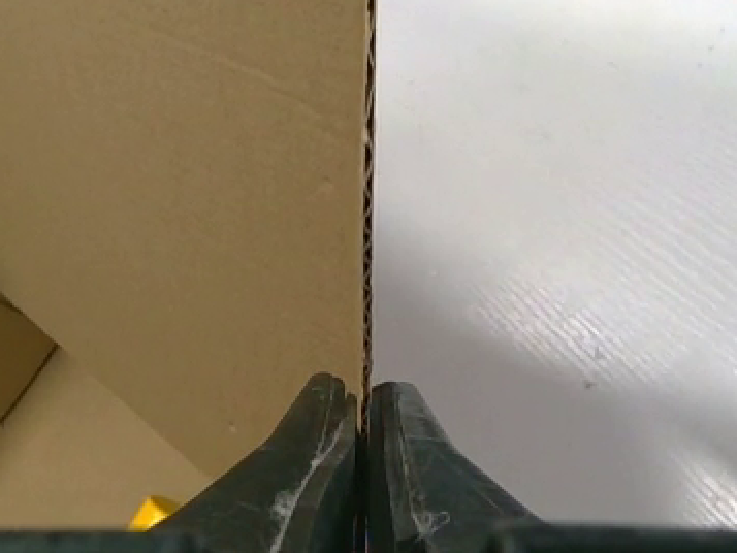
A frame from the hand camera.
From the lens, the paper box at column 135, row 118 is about 19.1 centimetres away.
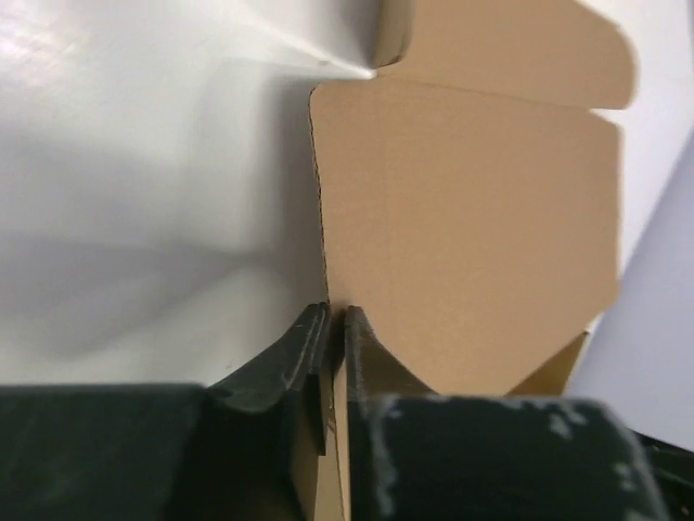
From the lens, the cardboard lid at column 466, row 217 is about 22.3 centimetres away.
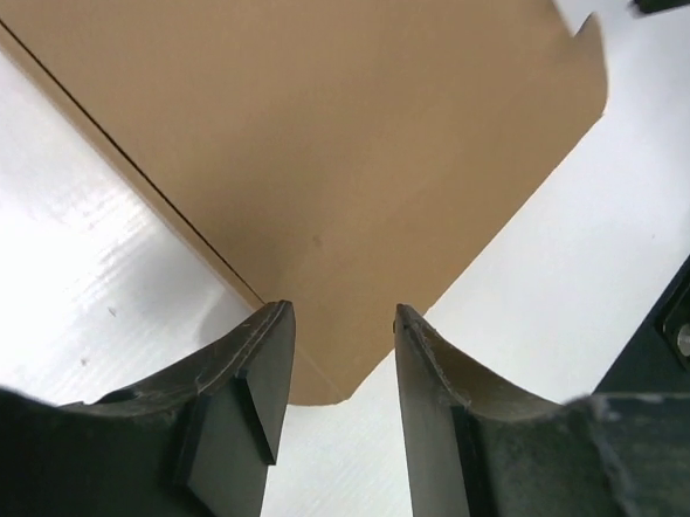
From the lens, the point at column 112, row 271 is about 24.1 centimetres away.
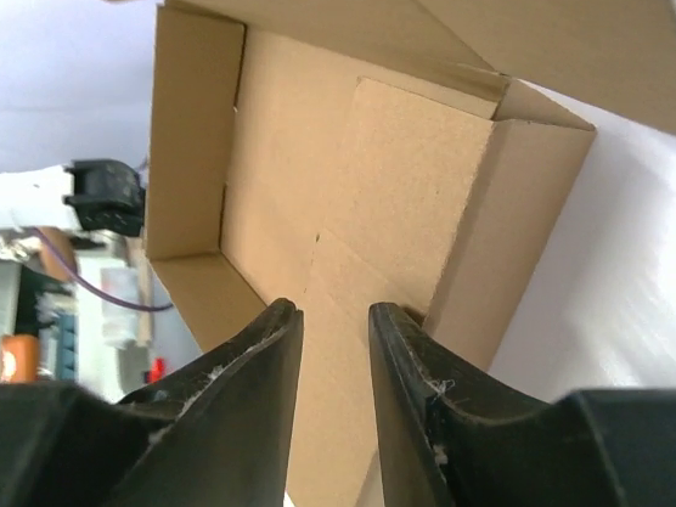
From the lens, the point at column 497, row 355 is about 19.3 centimetres away.
